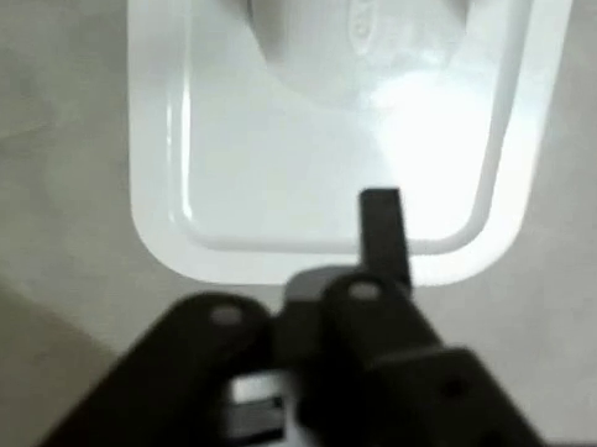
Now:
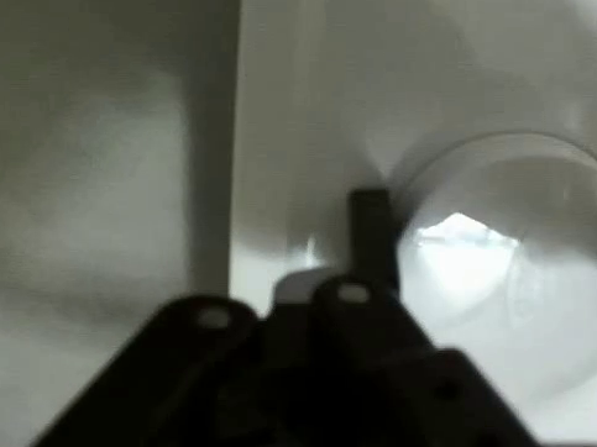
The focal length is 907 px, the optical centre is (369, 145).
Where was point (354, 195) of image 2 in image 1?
moved
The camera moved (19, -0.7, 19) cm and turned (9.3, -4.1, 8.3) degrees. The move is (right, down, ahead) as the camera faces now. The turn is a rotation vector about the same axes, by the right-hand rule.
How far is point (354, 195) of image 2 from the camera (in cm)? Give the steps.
Same point in image 1: it moved, so can't triangulate
Depth by eye ~ 16.5 cm
